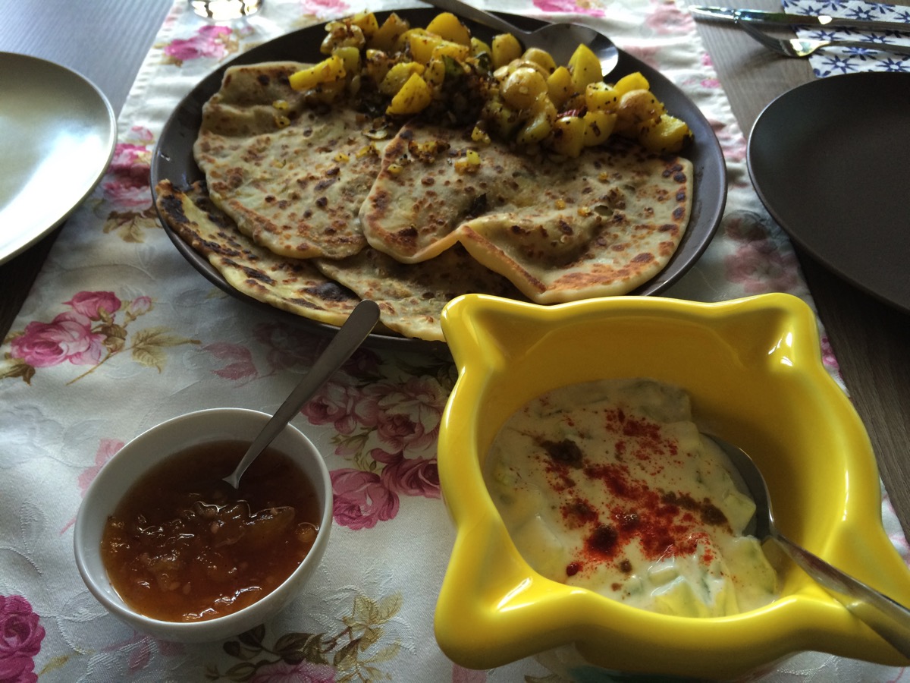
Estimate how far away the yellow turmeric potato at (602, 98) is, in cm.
51.7
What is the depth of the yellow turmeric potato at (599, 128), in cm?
50.9
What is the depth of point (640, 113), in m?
0.51
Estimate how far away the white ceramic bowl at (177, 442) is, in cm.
30.2
